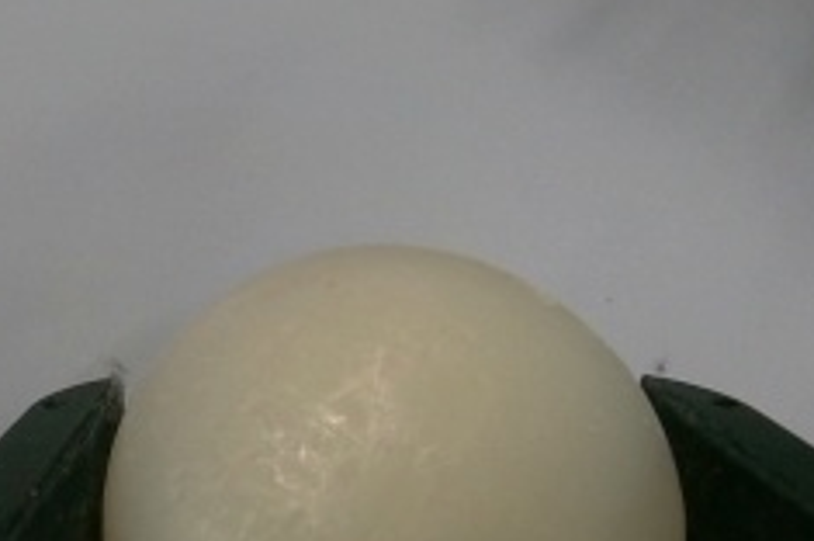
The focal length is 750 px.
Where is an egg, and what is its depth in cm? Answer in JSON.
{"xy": [396, 518], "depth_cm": 7.0}
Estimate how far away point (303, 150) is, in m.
0.14
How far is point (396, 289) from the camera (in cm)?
8.2
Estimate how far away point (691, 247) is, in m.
0.14
